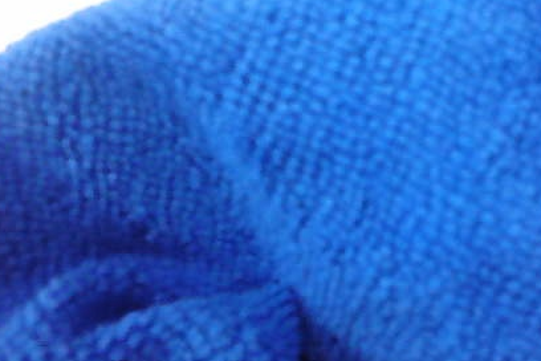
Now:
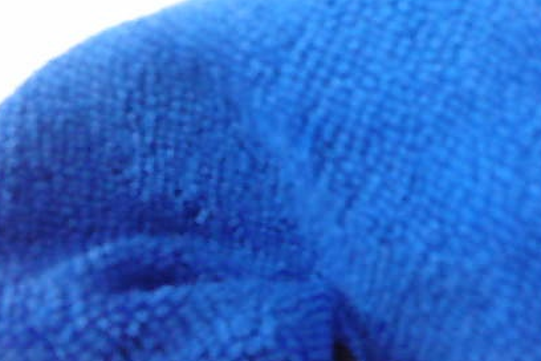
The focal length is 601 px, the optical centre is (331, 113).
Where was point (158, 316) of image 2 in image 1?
moved
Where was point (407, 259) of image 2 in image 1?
moved
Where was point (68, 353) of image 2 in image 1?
moved
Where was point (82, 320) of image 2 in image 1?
moved
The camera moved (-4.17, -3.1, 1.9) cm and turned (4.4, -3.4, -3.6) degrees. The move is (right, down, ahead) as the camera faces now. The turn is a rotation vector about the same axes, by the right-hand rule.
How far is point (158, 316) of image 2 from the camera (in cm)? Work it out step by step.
In image 1: it moved, so can't triangulate
Estimated depth ≈ 7.8 cm
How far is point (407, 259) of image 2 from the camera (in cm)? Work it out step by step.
In image 1: it moved, so can't triangulate
Estimated depth ≈ 9.7 cm
